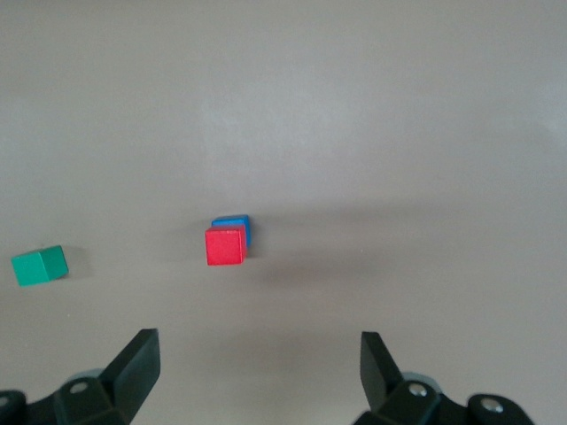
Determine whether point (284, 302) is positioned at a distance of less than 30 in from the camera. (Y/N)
Y

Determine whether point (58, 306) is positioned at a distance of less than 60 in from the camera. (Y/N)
Y

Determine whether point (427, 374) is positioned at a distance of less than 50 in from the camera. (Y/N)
Y

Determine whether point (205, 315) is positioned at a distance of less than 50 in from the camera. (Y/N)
Y

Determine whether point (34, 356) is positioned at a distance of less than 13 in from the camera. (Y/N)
N

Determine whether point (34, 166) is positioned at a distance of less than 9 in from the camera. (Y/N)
N

